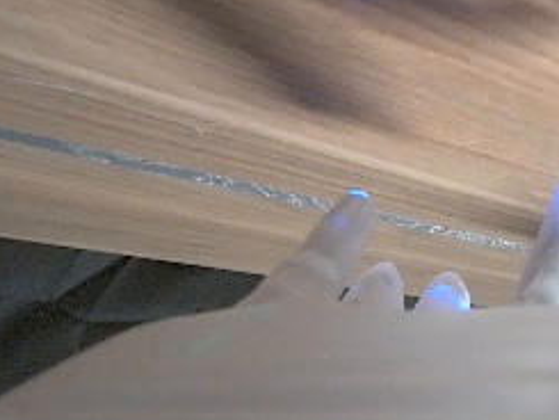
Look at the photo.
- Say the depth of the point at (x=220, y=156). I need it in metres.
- That's 0.305 m.
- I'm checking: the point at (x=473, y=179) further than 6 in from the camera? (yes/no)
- yes
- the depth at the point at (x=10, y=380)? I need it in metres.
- Around 0.526 m.
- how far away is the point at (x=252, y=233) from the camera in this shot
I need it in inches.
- The camera is 17.4 in from the point at (x=252, y=233).
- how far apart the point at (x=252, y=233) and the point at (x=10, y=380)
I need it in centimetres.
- It comes to 24.6 cm.
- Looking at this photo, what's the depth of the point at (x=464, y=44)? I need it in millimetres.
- That's 175 mm.
